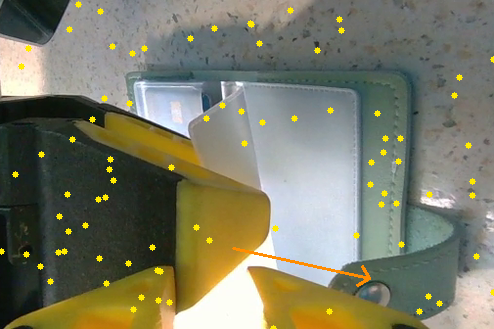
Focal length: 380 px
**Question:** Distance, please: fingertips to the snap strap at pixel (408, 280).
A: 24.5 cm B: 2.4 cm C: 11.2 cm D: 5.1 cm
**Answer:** D

